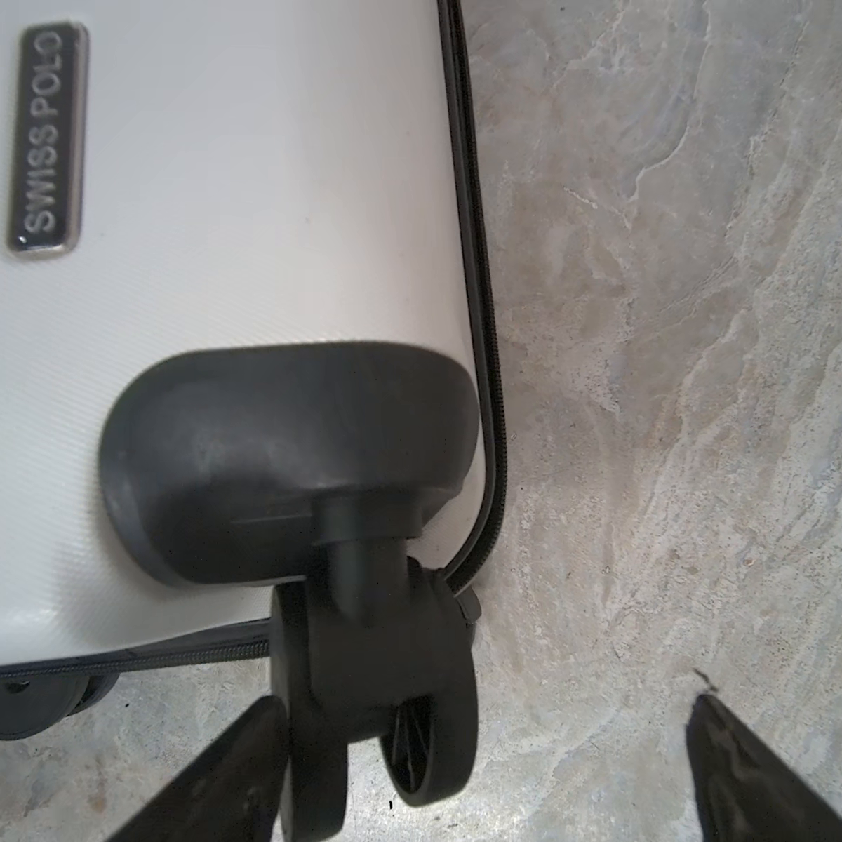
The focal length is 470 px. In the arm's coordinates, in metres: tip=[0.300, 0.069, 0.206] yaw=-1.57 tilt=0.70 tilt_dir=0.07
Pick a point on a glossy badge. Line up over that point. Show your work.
Glossy badge: pixel (45, 142)
Where the gripper would land: (469, 725)
Offset right in the picture ≈ -0.101 m
Offset up in the picture ≈ 0.123 m
Picture right, in the arm's axes = (cos(yaw), sin(yaw)) = (cos(-1.57), sin(-1.57)) = (0.001, -1.000)
Picture up, in the arm's axes = (-sin(yaw), cos(yaw)) = (1.000, 0.001)
Move = offset right × picture right + offset up × picture up = -0.101 × (0.001, -1.000) + 0.123 × (1.000, 0.001) = (0.123, 0.101) m
Target = tip + move = (0.300, 0.069) + (0.123, 0.101) = (0.423, 0.170) m
Distance to move = √(0.123² + 0.101²) = 0.159 m
Lined up already (within 0.02 m)? 0.159 ≥ 0.02, so no
